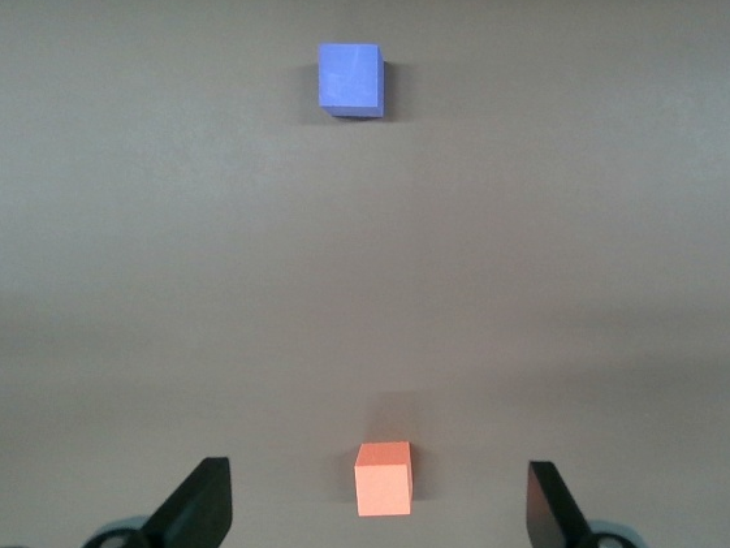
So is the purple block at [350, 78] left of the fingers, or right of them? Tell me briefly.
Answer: Looks like left.
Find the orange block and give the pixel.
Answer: [384, 477]
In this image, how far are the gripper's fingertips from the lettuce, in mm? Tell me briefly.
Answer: I can't spot any lettuce.
